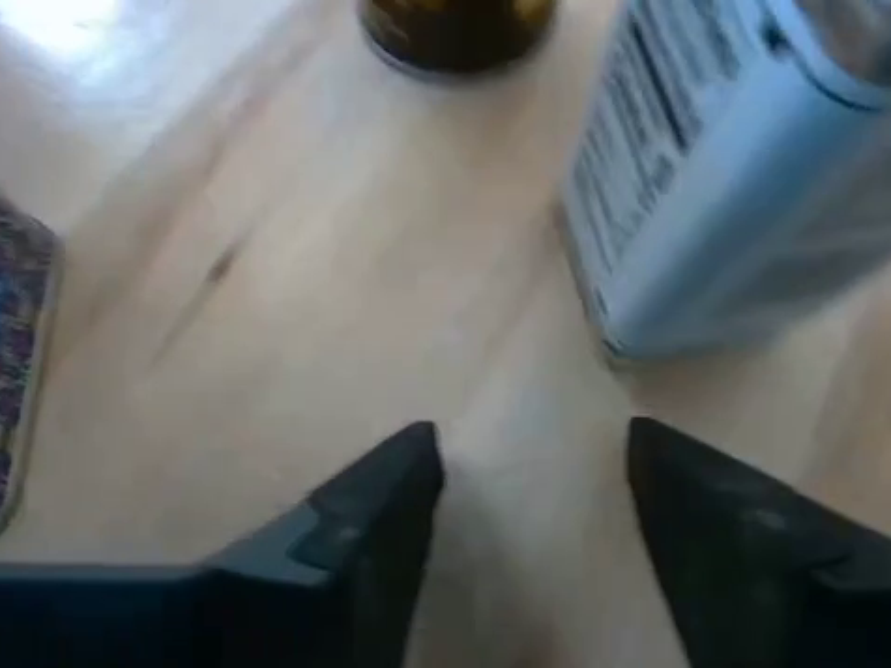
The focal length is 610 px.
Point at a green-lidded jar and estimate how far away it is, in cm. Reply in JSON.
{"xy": [444, 36], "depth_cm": 13.1}
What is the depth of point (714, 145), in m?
0.064
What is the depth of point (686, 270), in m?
0.080
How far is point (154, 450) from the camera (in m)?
0.106
